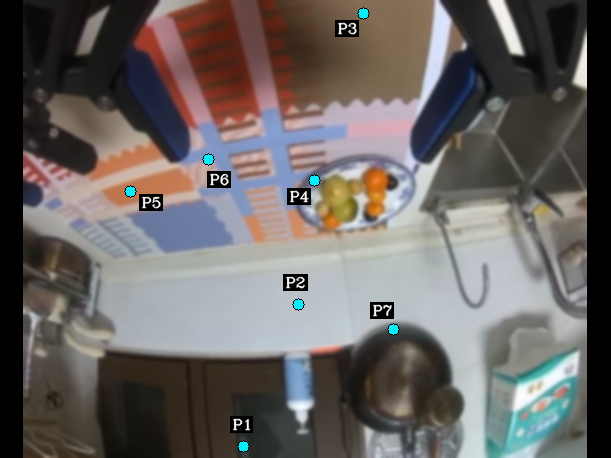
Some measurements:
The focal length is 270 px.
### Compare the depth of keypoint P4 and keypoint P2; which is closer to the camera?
Keypoint P4.

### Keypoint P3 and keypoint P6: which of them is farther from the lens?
Keypoint P6.

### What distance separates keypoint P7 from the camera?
51.9 cm.

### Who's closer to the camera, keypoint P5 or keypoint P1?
Keypoint P5.

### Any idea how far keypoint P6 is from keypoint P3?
29.2 cm.

